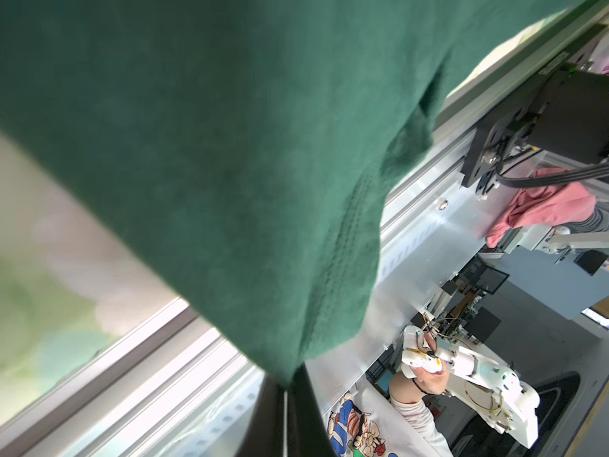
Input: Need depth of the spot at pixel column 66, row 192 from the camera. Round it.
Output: As far as I can tell, the spot at pixel column 66, row 192 is 5 cm from the camera.
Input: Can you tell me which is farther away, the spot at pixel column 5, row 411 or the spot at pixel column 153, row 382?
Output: Of the spot at pixel column 5, row 411 and the spot at pixel column 153, row 382, the camera is farther from the spot at pixel column 153, row 382.
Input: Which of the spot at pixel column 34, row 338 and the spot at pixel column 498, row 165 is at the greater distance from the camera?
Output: In terms of distance to the camera, between the spot at pixel column 34, row 338 and the spot at pixel column 498, row 165 the larger belongs to the spot at pixel column 498, row 165.
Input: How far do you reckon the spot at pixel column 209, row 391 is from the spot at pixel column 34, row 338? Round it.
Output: From the spot at pixel column 209, row 391 to the spot at pixel column 34, row 338 it is 10 cm.
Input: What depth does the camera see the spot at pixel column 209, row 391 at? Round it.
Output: As far as I can tell, the spot at pixel column 209, row 391 is 15 cm from the camera.
